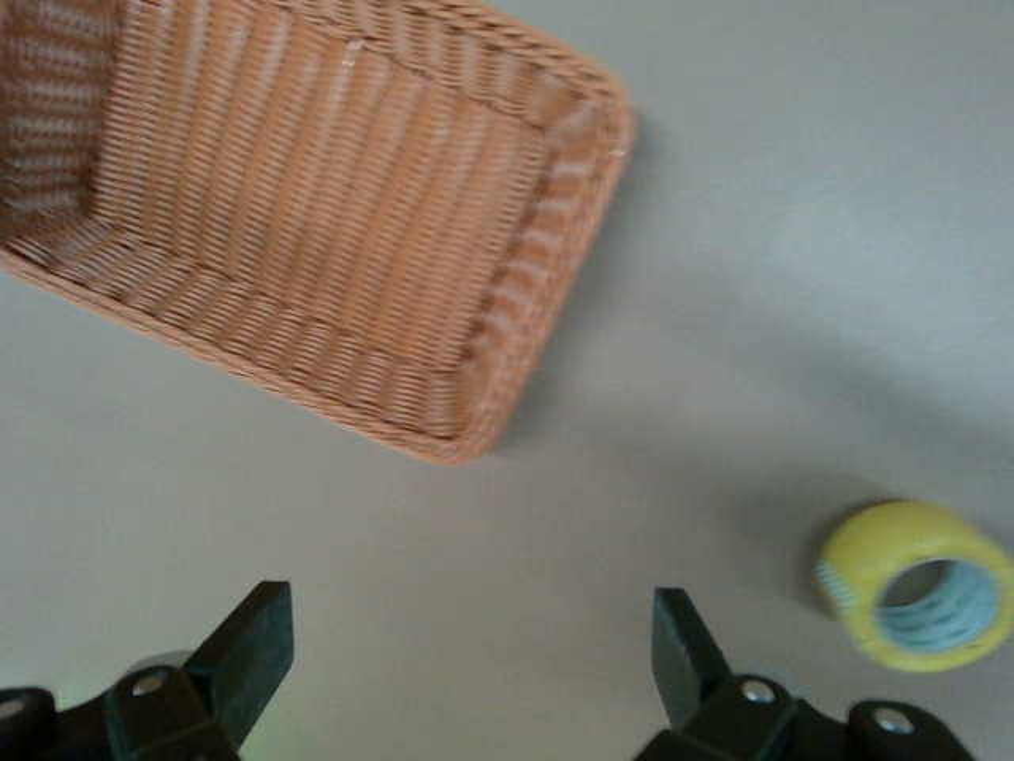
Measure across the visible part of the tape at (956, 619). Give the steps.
Actual span ≈ 12.2 cm
Edge pixels: (874, 507), (971, 662)
Apparent span = sqrt((971 - 874)^2 + (662 - 507)^2) = 183 px
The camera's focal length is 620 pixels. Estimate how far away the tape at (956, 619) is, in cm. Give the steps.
Distance = focal length * actual span / apparent span = 620 * 12.2 / 183 = 41.3 cm
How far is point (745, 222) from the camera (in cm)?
38.9
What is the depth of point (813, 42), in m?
0.354
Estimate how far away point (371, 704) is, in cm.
53.7
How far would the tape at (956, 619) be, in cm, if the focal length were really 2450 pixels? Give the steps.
Distance = focal length * actual span / apparent span = 2450 * 12.2 / 183 = 163.3 cm
